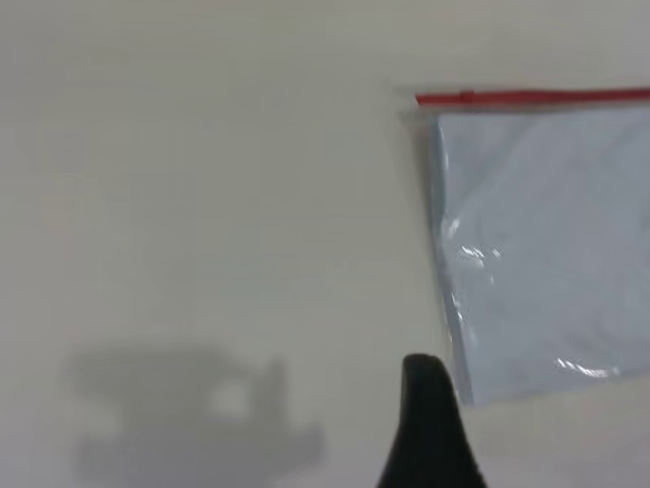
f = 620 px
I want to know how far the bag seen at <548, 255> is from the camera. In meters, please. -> 0.497 meters
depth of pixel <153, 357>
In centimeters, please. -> 42.4 centimeters
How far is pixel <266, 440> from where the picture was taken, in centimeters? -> 42.7 centimeters
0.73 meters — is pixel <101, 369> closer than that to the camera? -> yes
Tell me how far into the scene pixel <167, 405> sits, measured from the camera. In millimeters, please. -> 419 millimeters
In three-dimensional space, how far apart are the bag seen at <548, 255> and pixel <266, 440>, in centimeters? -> 26.1 centimeters
